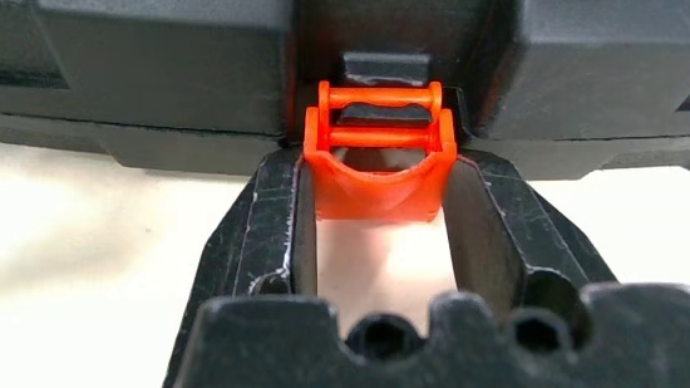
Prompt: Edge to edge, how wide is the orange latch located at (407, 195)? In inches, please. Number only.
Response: 1.1

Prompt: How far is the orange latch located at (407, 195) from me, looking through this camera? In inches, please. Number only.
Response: 3.9

